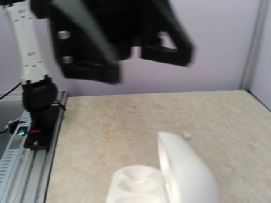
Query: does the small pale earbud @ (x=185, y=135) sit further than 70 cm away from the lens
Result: No.
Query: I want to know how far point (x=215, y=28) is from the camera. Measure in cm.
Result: 75
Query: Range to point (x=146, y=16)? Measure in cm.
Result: 17
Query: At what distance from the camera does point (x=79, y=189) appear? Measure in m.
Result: 0.42
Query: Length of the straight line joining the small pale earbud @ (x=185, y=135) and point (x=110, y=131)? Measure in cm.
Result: 21
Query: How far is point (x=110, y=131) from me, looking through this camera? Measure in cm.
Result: 59
